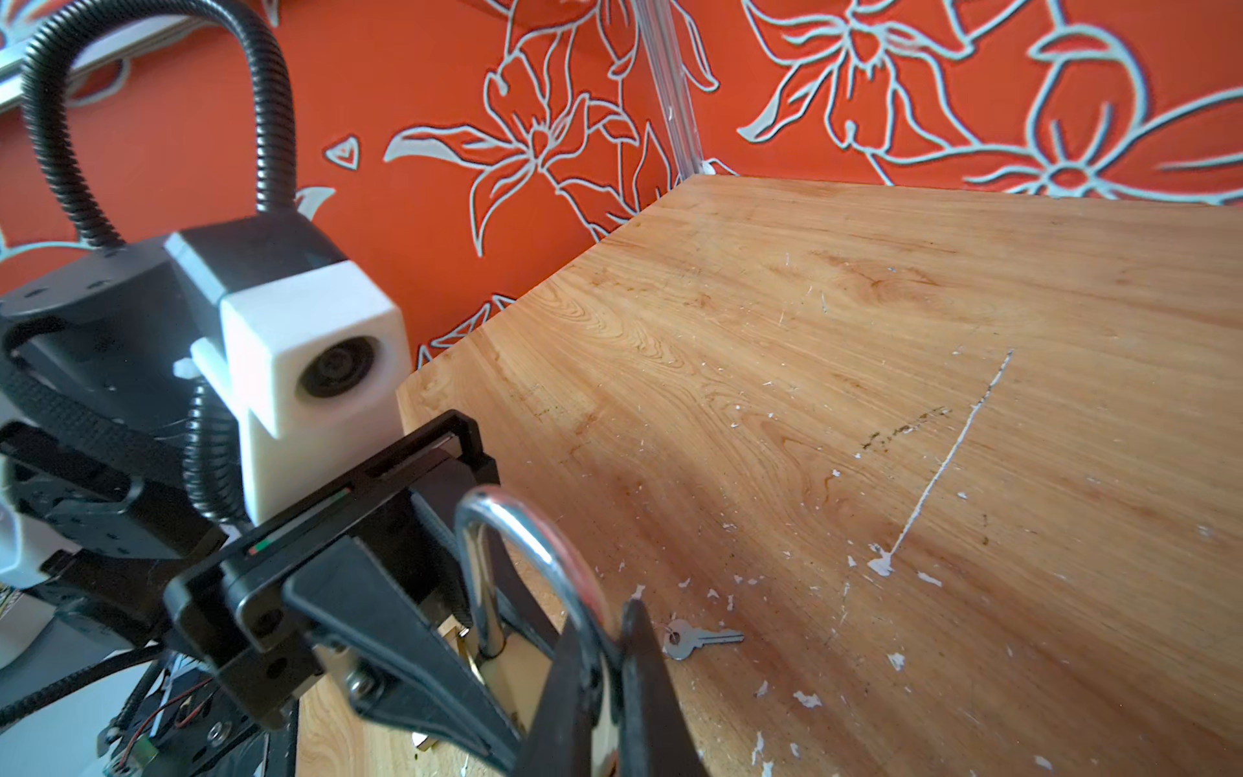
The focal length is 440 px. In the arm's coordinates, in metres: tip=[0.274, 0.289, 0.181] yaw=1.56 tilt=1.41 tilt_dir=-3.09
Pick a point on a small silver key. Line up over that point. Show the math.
Small silver key: at (683, 638)
Where the gripper would land: (601, 623)
Offset right in the image: about -0.018 m (measured parallel to the ground, though from here the point appears right of the landing spot)
Offset up in the image: about 0.068 m (measured parallel to the ground, though from here the point appears below the landing spot)
Image right, in the arm's axes = (cos(yaw), sin(yaw)) = (cos(1.56), sin(1.56)) = (0.011, 1.000)
Image up, in the arm's axes = (-sin(yaw), cos(yaw)) = (-1.000, 0.011)
Move = offset right * image right + offset up * image up = -0.018 * (0.011, 1.000) + 0.068 * (-1.000, 0.011) = (-0.068, -0.017) m
New position = tip + move = (0.274, 0.289) + (-0.068, -0.017) = (0.206, 0.272) m
Length of the move = sqrt((-0.068)^2 + (-0.017)^2) = 0.070 m
Lined up to begin with (within 0.02 m)? 0.070 >= 0.02, so no
